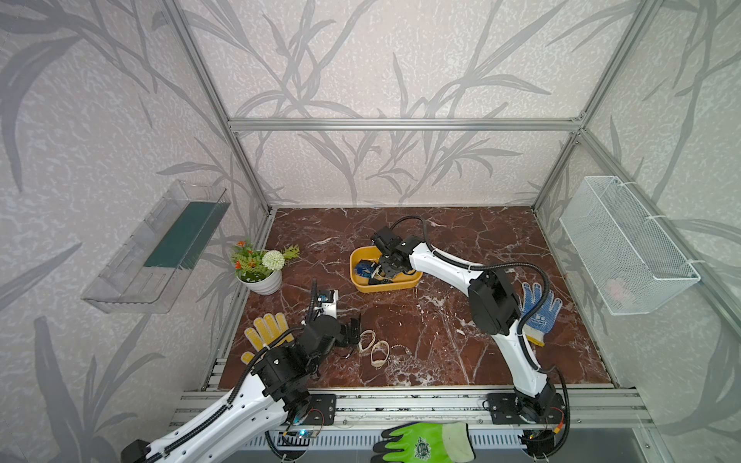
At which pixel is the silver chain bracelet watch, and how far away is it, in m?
(408, 350), 0.844 m
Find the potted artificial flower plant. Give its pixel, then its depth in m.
(261, 272), 0.901 m
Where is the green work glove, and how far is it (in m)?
(413, 442), 0.690 m
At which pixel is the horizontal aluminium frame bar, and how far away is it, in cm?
(548, 124), 95.6 cm
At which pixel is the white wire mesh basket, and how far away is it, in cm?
(623, 266), 79.9 cm
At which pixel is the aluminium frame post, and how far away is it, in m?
(180, 21), 0.731 m
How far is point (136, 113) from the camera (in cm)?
64.2
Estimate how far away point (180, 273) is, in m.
0.622
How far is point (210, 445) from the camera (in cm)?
47.7
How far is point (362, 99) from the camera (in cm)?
92.1
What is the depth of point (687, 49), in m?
0.649
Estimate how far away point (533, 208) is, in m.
1.248
